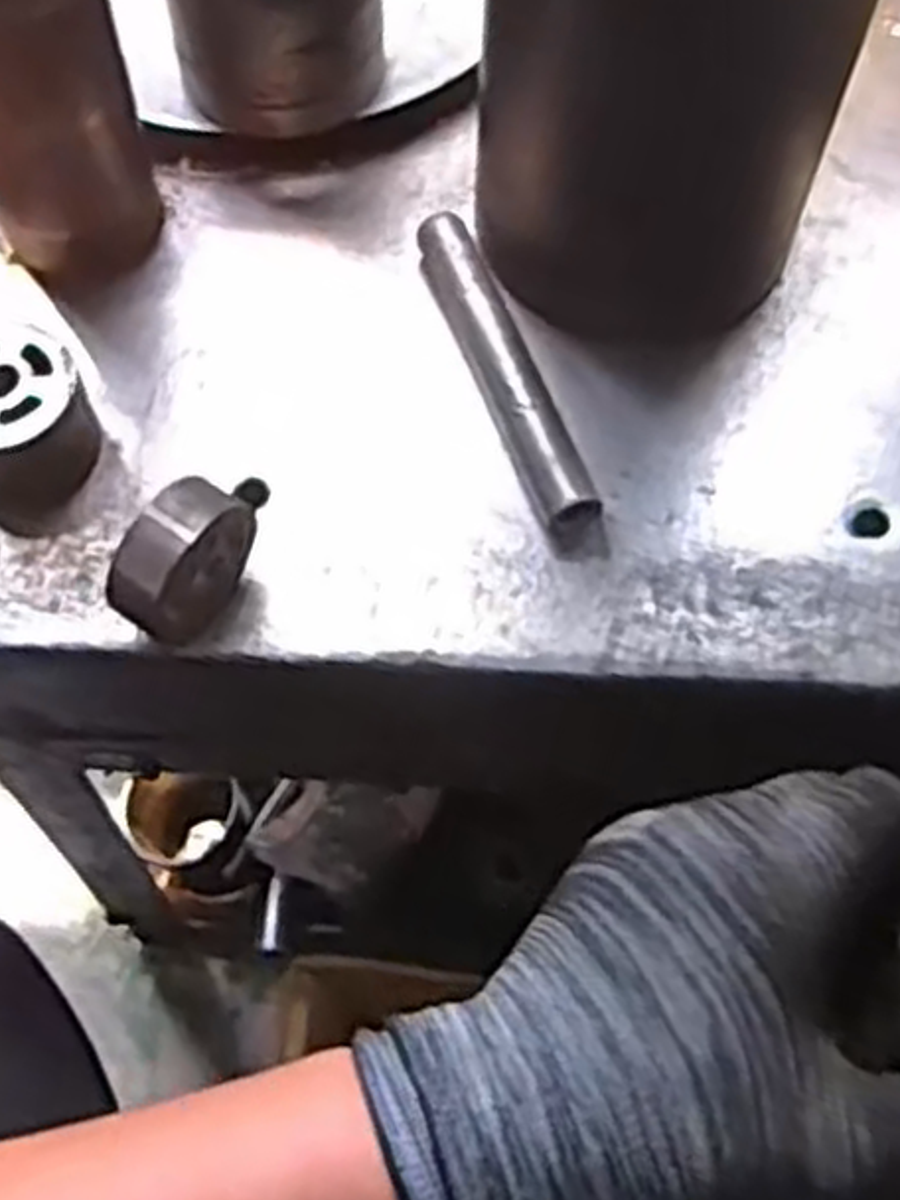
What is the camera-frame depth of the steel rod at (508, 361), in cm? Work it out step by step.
Opposite edges: (432, 216), (584, 543)
Real span parallel to the image plane ≈ 13.8 cm
Span in the image = √((584 − 432)² + (543 − 216)²) = 361 px
Focal length ≈ 1340 px
Distance = focal length × real span / span in the image = 1340 × 13.8 / 361 = 51.2 cm
